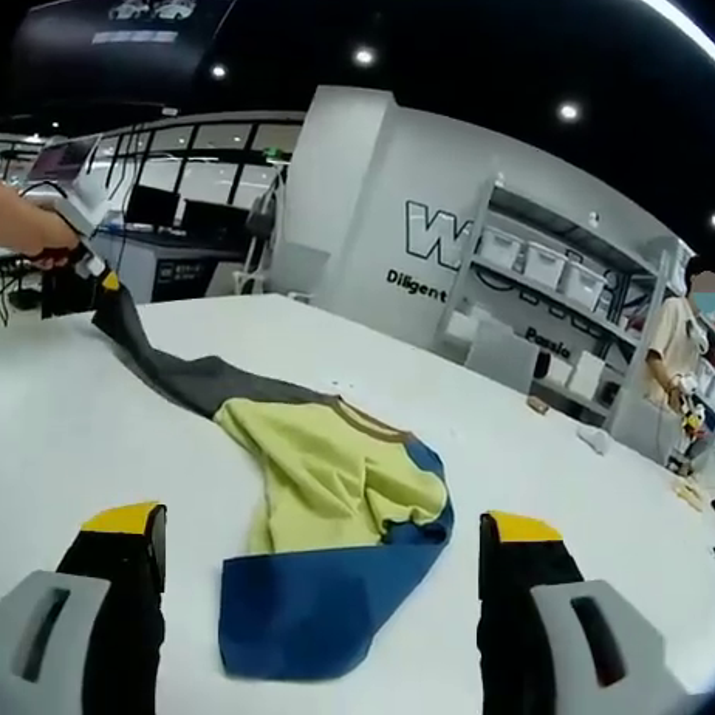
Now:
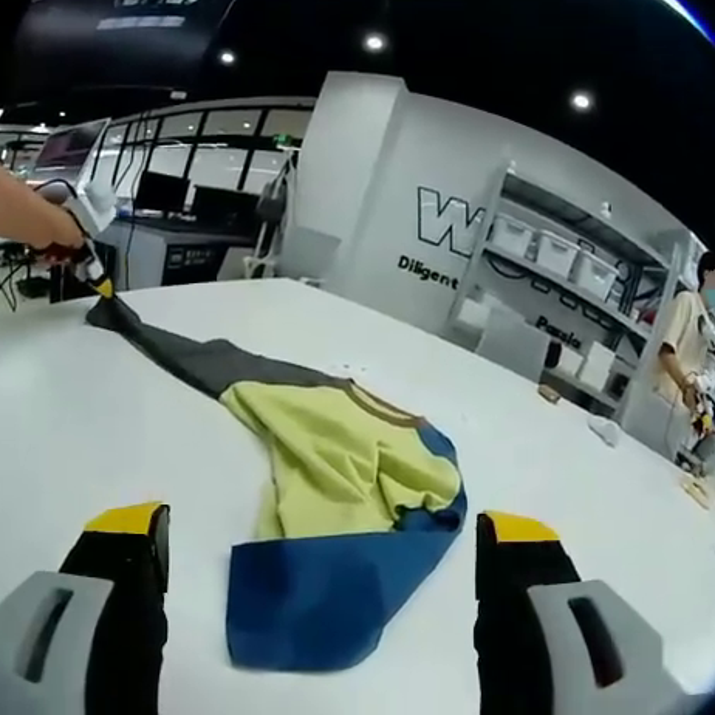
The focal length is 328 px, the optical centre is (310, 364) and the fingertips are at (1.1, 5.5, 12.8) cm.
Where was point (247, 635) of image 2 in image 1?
[240, 645]
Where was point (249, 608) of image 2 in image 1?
[242, 620]
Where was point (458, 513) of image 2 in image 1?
[445, 526]
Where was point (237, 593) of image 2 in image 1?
[229, 605]
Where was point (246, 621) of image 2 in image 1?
[239, 632]
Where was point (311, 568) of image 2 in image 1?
[301, 582]
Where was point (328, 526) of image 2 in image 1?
[317, 541]
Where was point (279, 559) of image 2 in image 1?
[269, 573]
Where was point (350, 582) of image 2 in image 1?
[339, 595]
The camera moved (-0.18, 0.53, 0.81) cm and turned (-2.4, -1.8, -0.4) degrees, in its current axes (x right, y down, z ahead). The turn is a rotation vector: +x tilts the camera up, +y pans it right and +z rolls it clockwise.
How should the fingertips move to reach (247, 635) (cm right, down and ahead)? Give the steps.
Same point in image 1: (240, 645)
Lens distortion: too large to triangulate
Depth by eye ≈ 14.1 cm
Right of the camera ≈ -3.7 cm
Down from the camera ≈ 15.9 cm
Offset = (right, down, depth) − fingertips = (-3.7, 15.9, 14.1) − (1.1, 5.5, 12.8) = (-4.8, 10.4, 1.3) cm
Would the fingertips close on that exact spot? no
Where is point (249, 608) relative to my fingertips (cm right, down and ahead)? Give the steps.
Same point in image 1: (242, 620)
Lens distortion: too large to triangulate
Depth by eye ≈ 15.5 cm
Right of the camera ≈ -3.7 cm
Down from the camera ≈ 14.7 cm
Offset = (right, down, depth) − fingertips = (-3.7, 14.7, 15.5) − (1.1, 5.5, 12.8) = (-4.8, 9.2, 2.7) cm
Would the fingertips close on that exact spot? no
